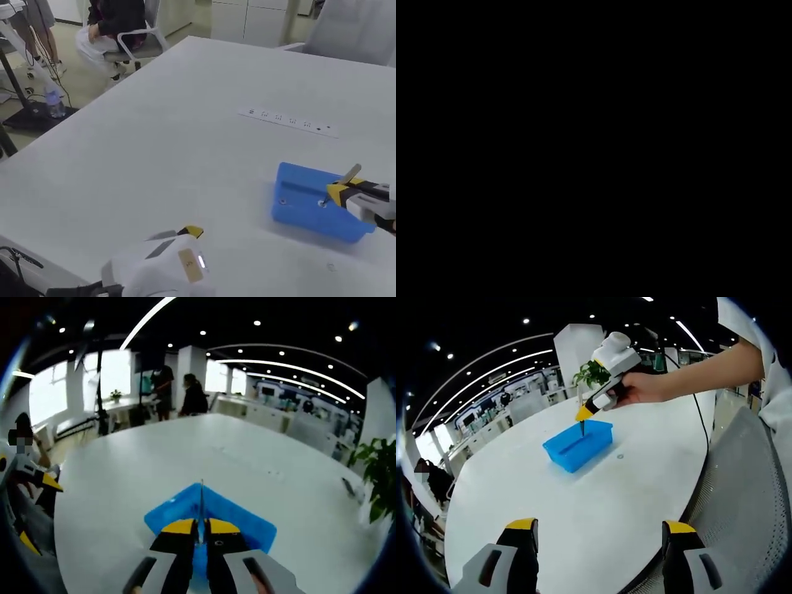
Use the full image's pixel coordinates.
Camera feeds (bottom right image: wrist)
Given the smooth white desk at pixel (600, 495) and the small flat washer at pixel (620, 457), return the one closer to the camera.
That would be the smooth white desk.

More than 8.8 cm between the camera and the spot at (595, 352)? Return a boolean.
true

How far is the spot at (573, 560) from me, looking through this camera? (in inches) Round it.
Around 6 in.

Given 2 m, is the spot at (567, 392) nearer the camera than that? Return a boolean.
false

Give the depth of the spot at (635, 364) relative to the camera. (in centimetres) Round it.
Maybe 18 cm.

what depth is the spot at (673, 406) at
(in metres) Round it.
Roughly 0.54 m from the viewpoint.

